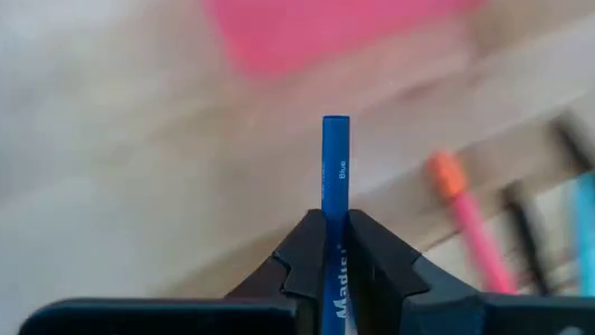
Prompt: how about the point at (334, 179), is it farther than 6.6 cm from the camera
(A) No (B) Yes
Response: B

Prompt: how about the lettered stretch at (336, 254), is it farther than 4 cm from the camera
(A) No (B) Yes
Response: B

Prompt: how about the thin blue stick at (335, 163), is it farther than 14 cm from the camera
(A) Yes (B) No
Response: B

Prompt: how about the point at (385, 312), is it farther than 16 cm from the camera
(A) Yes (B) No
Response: B

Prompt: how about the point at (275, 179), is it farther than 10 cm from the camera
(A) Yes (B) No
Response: A

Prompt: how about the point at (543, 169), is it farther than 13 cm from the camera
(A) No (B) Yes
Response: B

